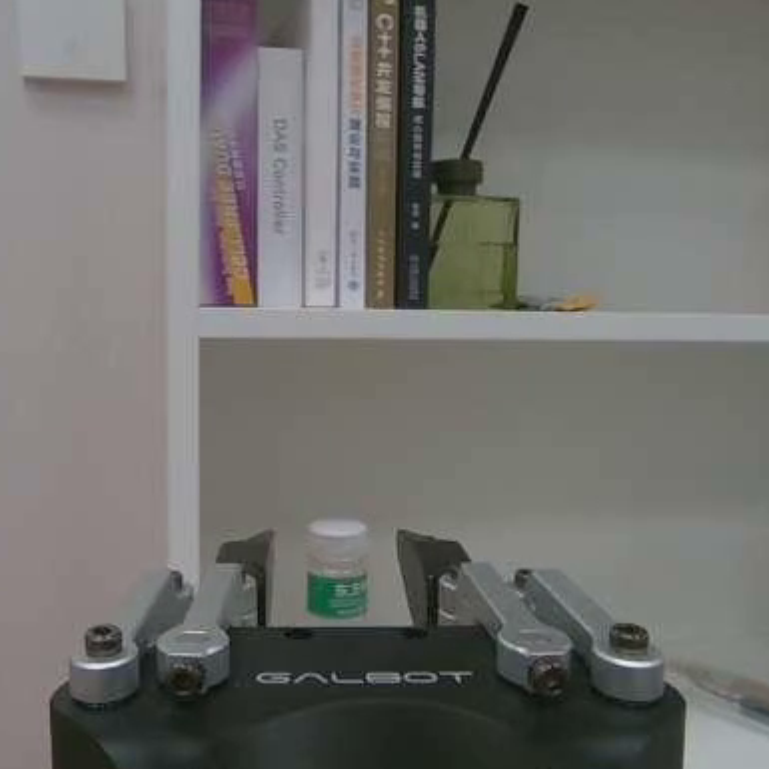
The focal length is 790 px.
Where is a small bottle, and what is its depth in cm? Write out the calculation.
Pixel: (338, 542)
Edges: (309, 568), (367, 570)
Apparent size = sqrt((367 - 309)^2 + (570 - 568)^2) = 58 px
Actual size ≈ 3.8 cm
Distance from the camera = focal length * actual size / apparent size = 790 * 3.8 / 58 = 51.8 cm
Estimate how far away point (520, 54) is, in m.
0.738
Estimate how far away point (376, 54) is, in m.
0.518
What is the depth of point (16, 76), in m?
0.658
